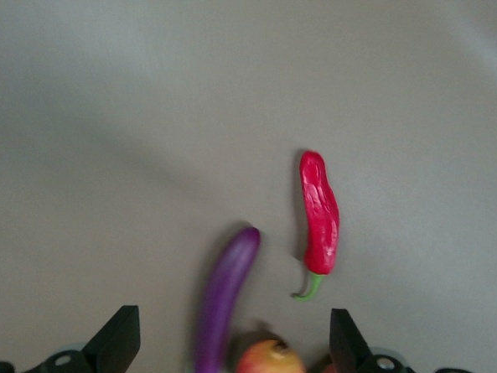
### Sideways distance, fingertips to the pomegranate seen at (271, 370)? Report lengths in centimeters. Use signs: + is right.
2.7

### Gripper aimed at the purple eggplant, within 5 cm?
Yep

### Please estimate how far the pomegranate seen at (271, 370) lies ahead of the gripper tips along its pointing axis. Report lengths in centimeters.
18.2

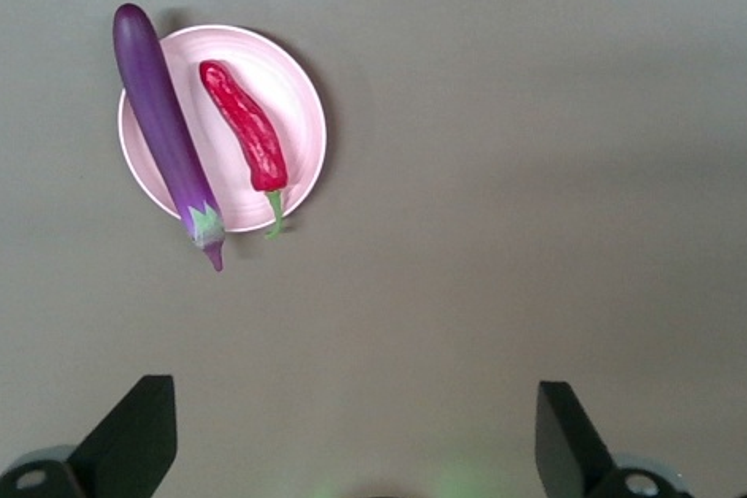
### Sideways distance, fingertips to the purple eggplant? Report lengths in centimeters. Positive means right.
-19.9

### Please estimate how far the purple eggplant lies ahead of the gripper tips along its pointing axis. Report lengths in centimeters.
37.4

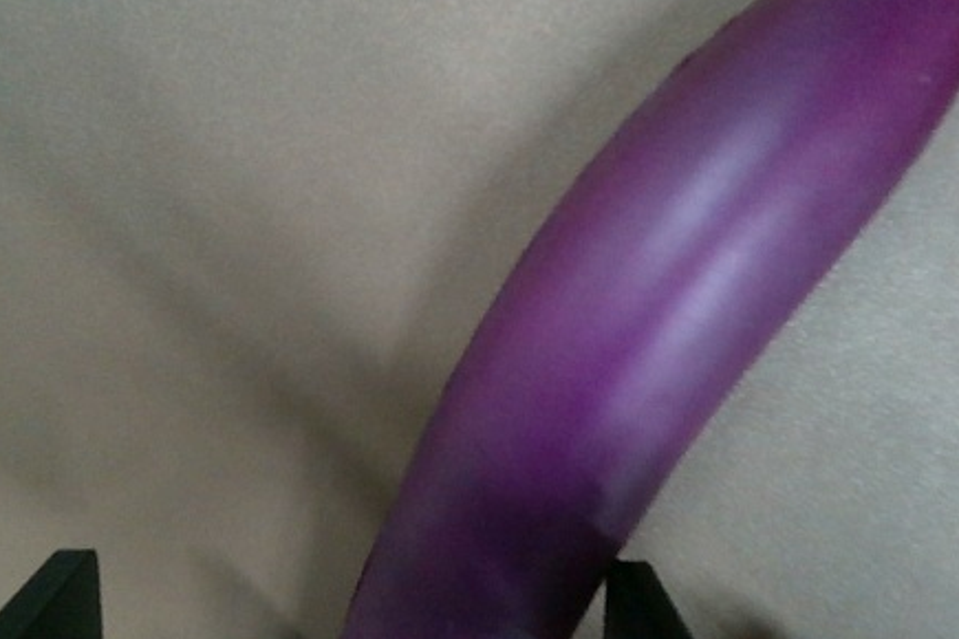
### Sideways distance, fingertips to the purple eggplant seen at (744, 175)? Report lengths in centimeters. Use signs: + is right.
5.7

